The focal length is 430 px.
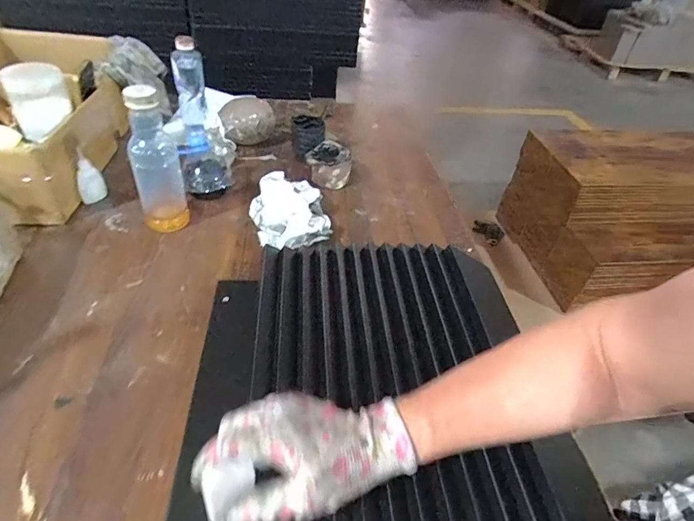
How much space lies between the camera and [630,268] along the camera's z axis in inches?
52.27

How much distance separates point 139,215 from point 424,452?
0.565 metres

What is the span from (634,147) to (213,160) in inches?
57.57

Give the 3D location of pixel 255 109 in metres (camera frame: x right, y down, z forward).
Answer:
(-0.184, -0.303, 0.859)

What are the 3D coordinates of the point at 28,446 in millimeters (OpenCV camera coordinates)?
(-299, 174, 402)

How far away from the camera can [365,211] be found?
2.426 ft

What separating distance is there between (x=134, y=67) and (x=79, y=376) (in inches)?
26.09

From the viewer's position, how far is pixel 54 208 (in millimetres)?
615

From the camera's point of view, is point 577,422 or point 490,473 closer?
point 577,422

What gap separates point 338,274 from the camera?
542 mm

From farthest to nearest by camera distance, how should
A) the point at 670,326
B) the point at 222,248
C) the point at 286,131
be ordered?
the point at 286,131 > the point at 222,248 > the point at 670,326

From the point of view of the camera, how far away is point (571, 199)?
1.399 metres

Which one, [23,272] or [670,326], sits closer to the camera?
[670,326]

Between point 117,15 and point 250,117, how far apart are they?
0.765 m

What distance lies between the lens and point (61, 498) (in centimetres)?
37.4

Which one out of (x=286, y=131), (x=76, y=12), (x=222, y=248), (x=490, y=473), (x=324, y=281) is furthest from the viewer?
(x=76, y=12)

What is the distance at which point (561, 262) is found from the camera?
4.957ft

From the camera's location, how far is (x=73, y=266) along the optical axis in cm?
58.7

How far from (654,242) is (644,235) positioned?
0.044 metres

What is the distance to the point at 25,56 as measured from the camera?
3.008ft

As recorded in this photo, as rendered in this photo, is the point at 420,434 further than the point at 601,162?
No

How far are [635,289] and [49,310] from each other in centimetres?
152.9

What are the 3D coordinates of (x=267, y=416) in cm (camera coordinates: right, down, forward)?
(-5.8, 11.3, 31.0)
